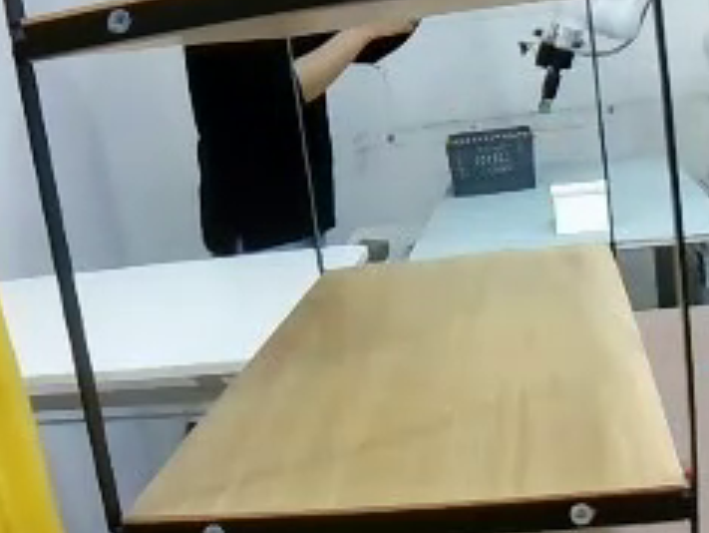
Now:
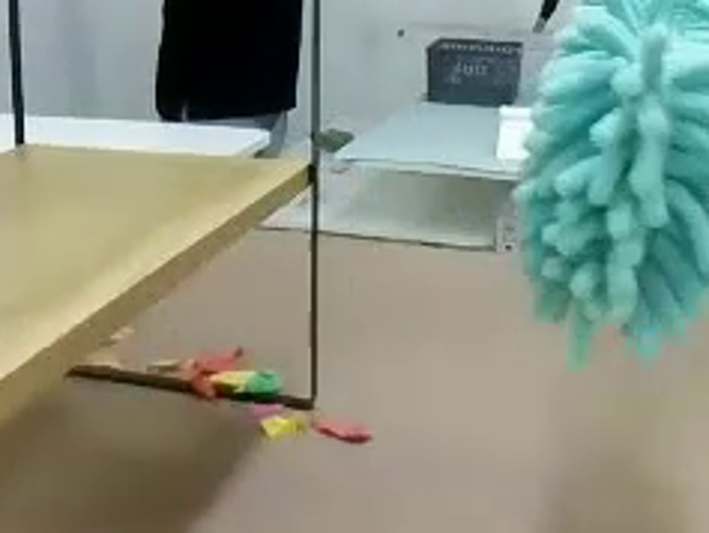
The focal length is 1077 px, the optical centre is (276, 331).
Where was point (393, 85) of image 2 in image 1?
[399, 188]
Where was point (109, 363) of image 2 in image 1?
hidden
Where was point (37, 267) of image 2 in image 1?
[538, 353]
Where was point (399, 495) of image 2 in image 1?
out of view
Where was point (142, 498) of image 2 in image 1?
out of view
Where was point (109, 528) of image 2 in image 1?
out of view
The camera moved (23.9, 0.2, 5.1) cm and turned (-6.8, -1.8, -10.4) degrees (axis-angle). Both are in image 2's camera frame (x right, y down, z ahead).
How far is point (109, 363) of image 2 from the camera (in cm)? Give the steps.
Match in image 1: hidden, so can't triangulate
Depth ≈ 75.8 cm
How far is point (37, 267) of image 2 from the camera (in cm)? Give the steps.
Match in image 1: (538, 353)
Lens distortion: small
With the camera's turn undone = (538, 353) rotated by (6.8, 1.8, 10.4) degrees = (578, 276)
Parallax in x = 578 - 37 = 541 px
Pixels from centre = 578 - 276 = 302 px
Depth = (focal length × move right - pixels from centre × move ahead) / parallax = (1077 × 23.9 - 302 × 5.1) / 541 = (25740.3 - 1540.2) / 541 = 24200.1 / 541 = 44.7 cm
